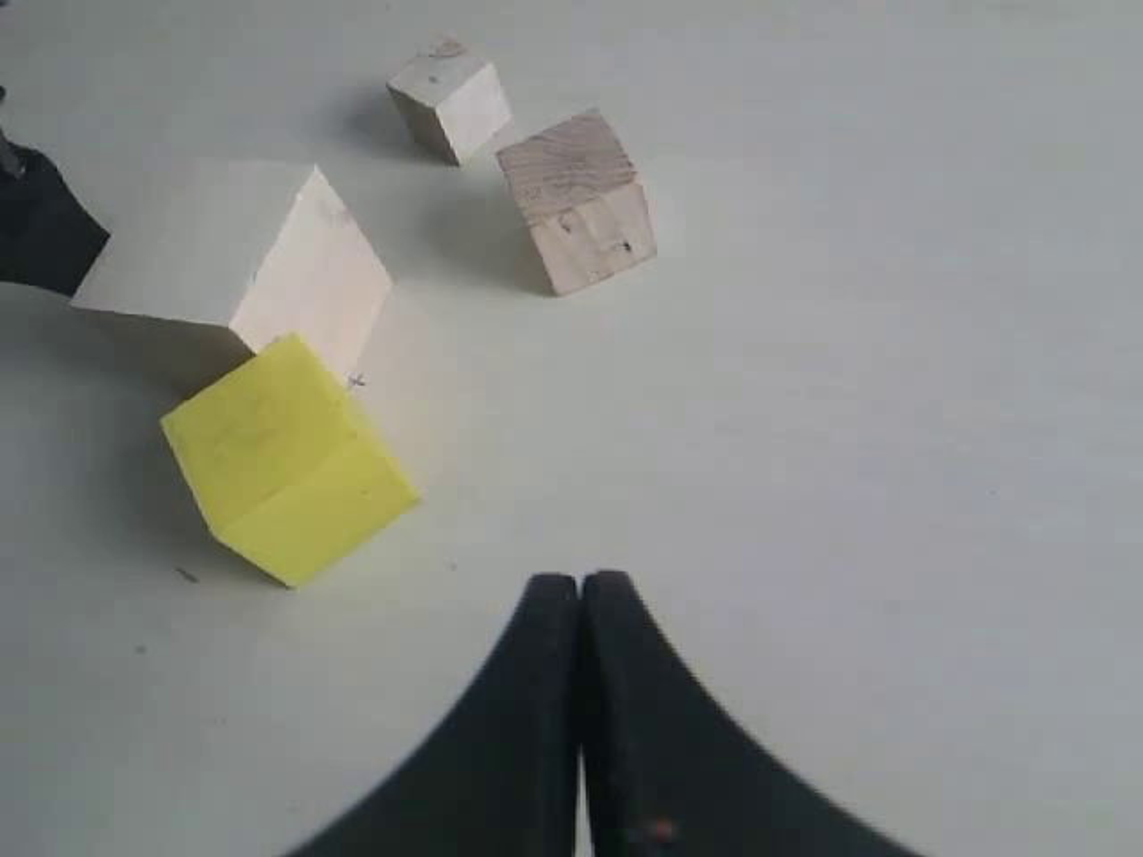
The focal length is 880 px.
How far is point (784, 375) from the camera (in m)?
0.35
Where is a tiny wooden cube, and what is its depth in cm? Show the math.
Pixel: (449, 100)
Edges: (413, 132), (494, 65)
Span in pixels = sqrt((494 - 413)^2 + (132 - 65)^2) = 105 px
Actual span: about 5.5 cm
Depth = focal length * actual span / span in pixels = 880 * 5.5 / 105 = 46.1 cm
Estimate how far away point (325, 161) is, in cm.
47.8
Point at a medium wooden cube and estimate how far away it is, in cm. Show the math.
Pixel: (575, 199)
Edges: (549, 127), (614, 275)
Span in pixels = sqrt((614 - 549)^2 + (275 - 127)^2) = 162 px
Actual span: about 6.8 cm
Depth = focal length * actual span / span in pixels = 880 * 6.8 / 162 = 36.9 cm
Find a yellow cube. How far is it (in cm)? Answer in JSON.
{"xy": [286, 461], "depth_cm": 30.6}
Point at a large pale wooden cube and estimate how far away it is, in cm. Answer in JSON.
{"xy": [241, 270], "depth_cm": 32.9}
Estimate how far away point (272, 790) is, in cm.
31.4
